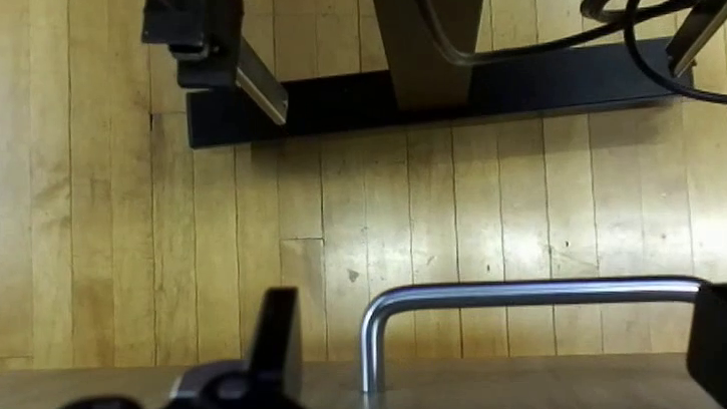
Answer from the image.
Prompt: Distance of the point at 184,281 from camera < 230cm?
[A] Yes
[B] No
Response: A

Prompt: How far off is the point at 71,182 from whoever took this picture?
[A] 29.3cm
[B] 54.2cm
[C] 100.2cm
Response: C

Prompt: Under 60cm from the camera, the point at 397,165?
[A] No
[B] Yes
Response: A

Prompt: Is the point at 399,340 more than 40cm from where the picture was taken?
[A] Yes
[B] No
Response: A

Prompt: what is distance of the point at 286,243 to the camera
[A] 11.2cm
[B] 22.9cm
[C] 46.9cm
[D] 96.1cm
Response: D

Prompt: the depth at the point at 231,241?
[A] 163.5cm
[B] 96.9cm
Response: B

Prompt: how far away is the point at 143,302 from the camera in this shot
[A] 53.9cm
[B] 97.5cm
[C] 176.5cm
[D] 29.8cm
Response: B

